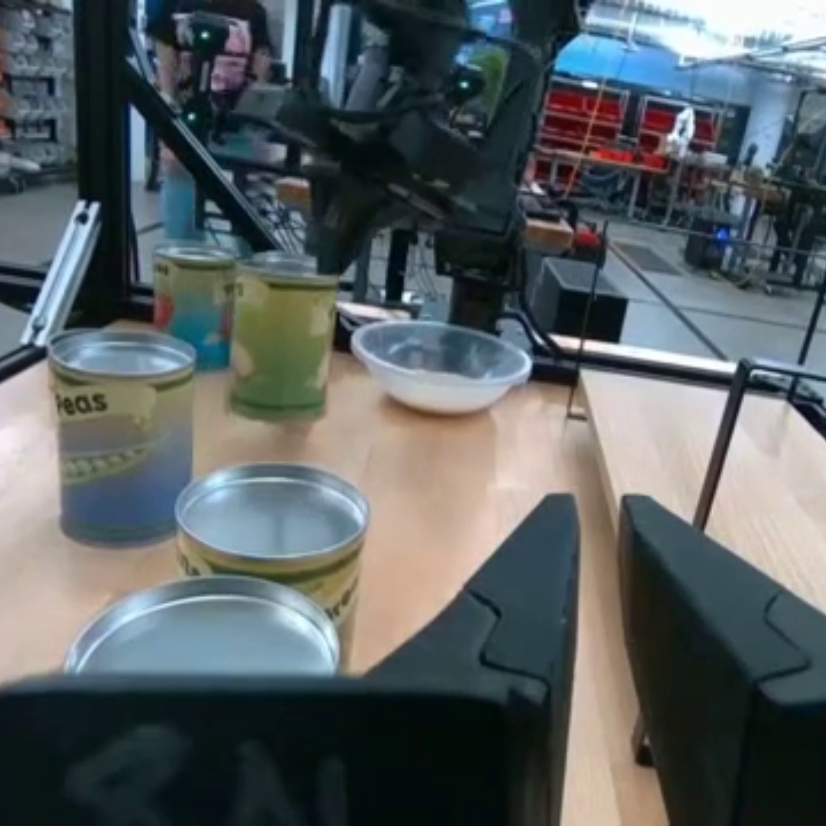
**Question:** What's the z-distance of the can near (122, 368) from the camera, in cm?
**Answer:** Around 36 cm.

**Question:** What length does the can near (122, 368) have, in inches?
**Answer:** My estimate is 4 in.

